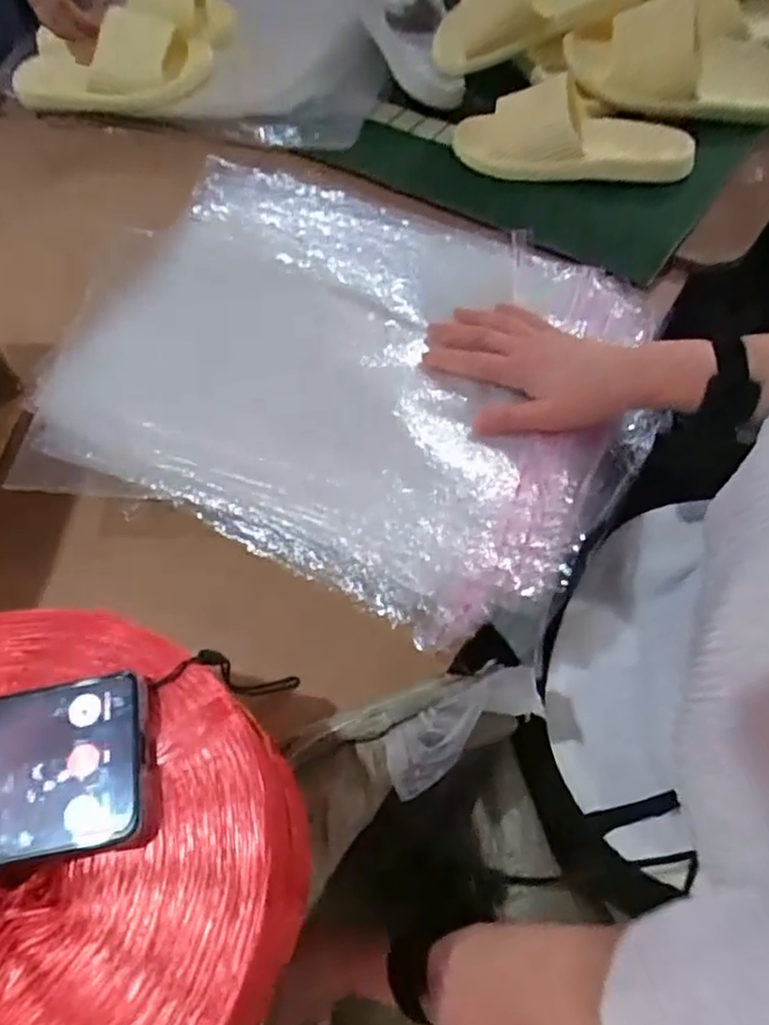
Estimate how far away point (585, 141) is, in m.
0.686
